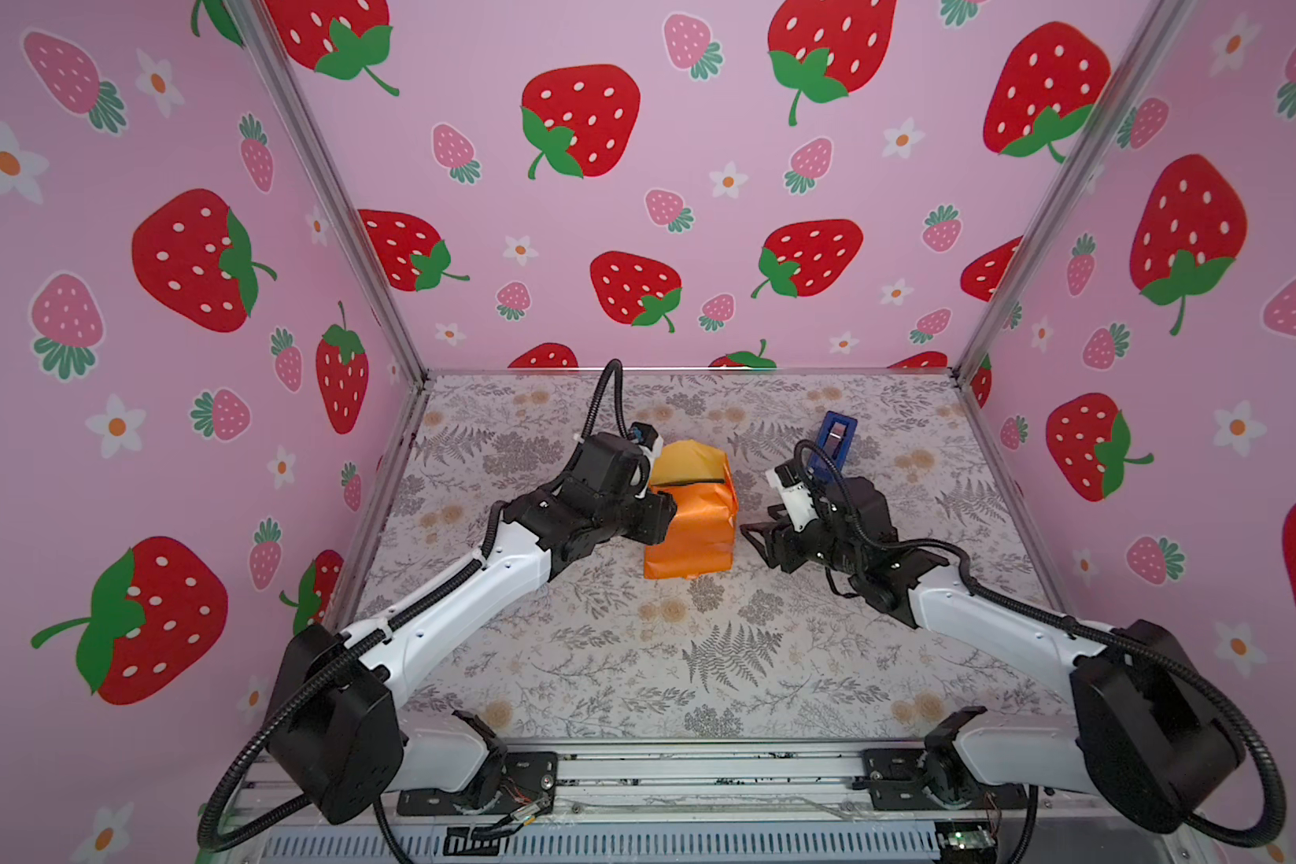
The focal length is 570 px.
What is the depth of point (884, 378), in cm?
124.2
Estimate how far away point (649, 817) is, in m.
0.74
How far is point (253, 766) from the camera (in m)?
0.36
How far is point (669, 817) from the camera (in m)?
0.74
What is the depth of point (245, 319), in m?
0.77
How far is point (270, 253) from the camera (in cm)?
78.2
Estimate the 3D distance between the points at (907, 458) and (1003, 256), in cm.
40.9
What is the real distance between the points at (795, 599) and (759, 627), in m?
0.08
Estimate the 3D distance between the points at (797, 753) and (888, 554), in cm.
32.1
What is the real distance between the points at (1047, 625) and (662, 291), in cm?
83.4
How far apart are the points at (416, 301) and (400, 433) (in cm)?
27.6
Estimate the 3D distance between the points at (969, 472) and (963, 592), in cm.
58.8
